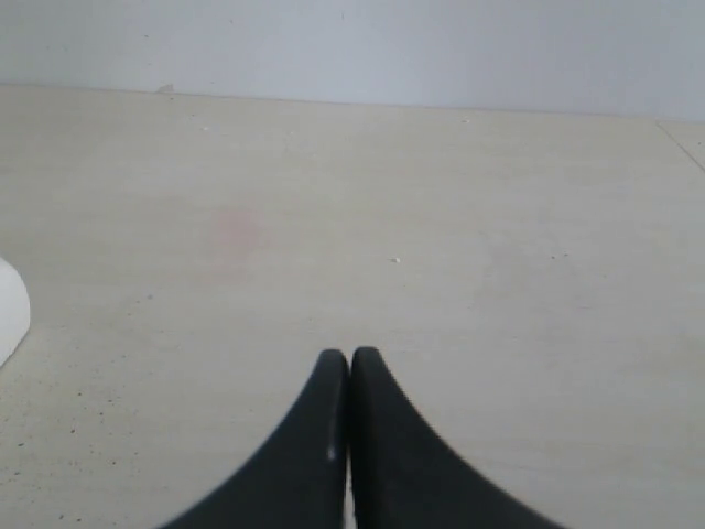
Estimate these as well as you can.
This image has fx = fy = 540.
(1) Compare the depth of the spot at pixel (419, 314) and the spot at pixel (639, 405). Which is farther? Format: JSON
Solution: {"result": "spot at pixel (419, 314)"}
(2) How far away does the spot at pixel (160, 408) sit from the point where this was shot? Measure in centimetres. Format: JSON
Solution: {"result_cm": 31.3}
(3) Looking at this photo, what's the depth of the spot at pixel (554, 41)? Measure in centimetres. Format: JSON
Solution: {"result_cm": 60.9}
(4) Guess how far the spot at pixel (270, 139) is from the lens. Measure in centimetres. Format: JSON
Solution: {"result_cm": 58.4}
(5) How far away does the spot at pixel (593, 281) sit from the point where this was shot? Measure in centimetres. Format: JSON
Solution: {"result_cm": 41.8}
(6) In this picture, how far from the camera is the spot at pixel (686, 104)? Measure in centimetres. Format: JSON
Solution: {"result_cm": 64.9}
